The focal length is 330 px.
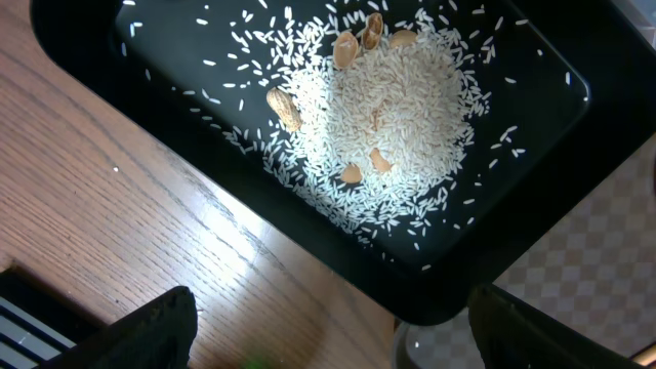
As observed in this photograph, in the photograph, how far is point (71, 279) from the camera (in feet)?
0.782

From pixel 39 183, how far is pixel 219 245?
0.408ft

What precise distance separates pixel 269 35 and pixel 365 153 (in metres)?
0.088

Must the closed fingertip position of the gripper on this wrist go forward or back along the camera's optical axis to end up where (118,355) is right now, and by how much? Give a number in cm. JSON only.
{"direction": "back", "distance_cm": 2.9}

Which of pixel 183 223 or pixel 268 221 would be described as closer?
pixel 268 221

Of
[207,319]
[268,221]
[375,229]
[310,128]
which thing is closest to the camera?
[268,221]

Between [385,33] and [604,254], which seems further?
[604,254]

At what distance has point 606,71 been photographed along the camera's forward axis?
182 millimetres

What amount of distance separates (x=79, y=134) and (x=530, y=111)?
282mm

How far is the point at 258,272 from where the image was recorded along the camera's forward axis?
236 millimetres

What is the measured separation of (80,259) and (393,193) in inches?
8.82

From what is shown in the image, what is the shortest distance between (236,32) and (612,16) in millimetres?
190

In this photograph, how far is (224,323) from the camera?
249 millimetres

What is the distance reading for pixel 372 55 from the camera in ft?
0.624

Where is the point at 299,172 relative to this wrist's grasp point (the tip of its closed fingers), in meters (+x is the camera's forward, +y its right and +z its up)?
(0.117, -0.019, 0.042)

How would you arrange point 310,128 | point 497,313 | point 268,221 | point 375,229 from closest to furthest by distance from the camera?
point 497,313
point 268,221
point 310,128
point 375,229

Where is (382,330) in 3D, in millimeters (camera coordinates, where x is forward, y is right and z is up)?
(250, 39, -110)

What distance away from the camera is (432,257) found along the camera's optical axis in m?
0.230

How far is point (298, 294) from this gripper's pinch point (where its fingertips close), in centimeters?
15.5

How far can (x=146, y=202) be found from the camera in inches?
8.72

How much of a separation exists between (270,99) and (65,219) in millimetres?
166

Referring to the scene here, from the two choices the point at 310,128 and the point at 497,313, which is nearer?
the point at 497,313

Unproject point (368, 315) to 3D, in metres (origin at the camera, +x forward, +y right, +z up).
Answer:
(0.246, 0.028, -0.096)

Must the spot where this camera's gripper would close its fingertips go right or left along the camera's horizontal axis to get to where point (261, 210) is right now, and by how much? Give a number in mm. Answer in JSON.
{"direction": "left", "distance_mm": 37}

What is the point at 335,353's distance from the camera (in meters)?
0.256

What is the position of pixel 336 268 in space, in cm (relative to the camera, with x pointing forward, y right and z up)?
(18.9, 0.3, -4.7)

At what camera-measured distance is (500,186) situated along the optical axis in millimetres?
215
